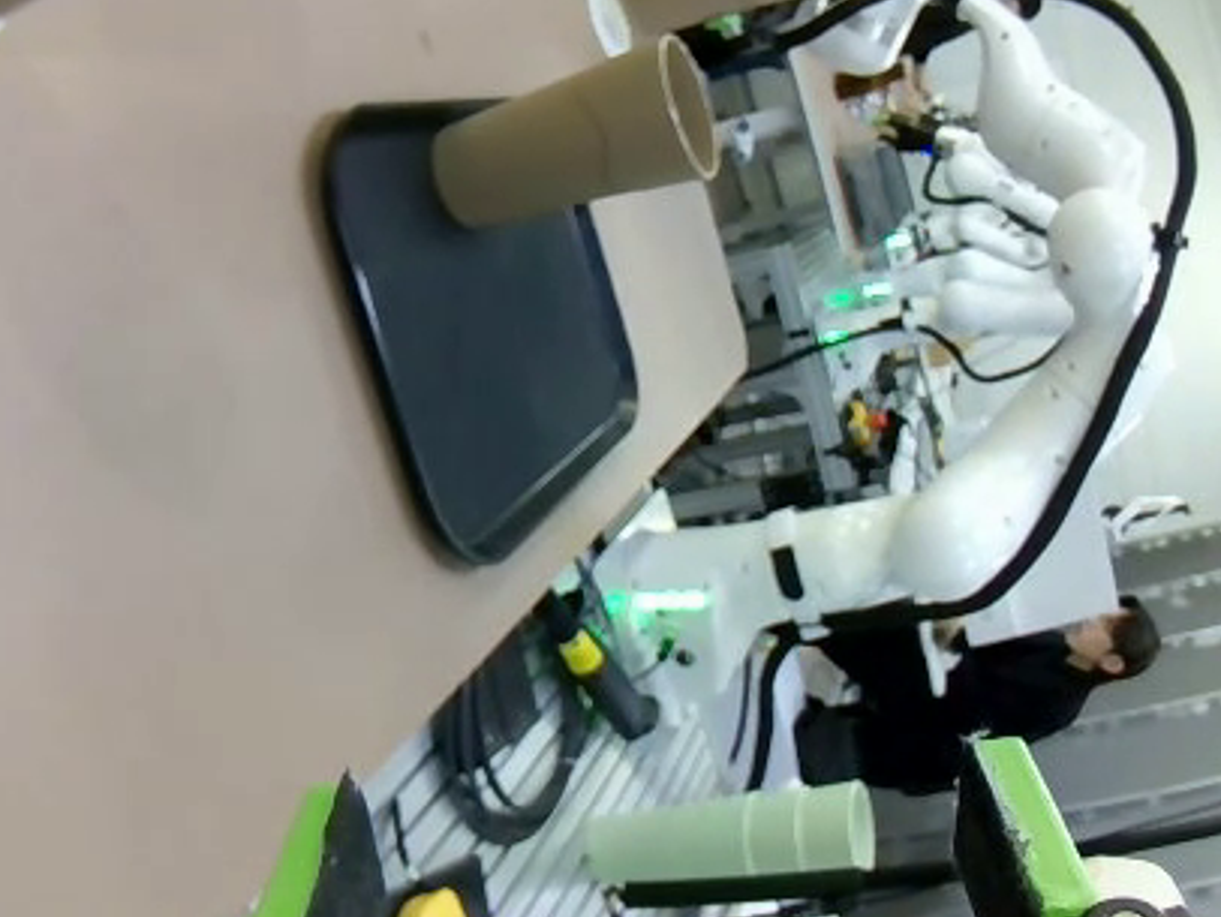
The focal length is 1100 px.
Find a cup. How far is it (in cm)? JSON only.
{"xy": [624, 124], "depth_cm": 59.4}
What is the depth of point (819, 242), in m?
3.028
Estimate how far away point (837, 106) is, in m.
2.573
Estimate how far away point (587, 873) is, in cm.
94.2
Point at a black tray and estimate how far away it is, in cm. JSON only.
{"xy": [491, 329], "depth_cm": 68.5}
